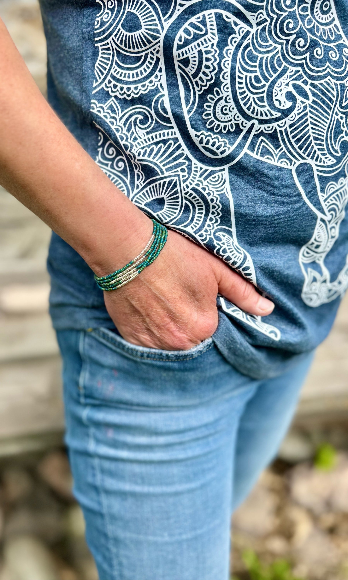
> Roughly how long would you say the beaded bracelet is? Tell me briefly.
I'd guess 6.0 cm.
